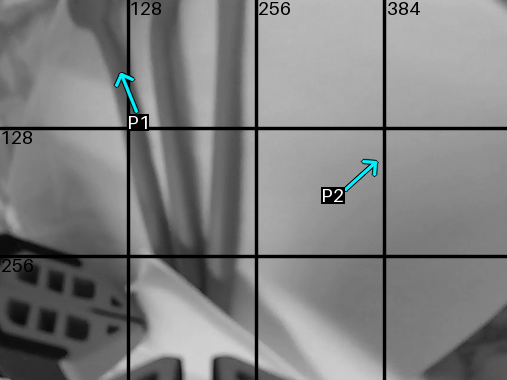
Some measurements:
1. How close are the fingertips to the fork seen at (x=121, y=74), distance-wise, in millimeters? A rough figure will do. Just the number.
102
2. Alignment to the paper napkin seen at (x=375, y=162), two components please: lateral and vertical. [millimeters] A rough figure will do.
right 42 and up 47
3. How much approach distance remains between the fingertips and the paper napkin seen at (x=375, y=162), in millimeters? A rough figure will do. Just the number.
26
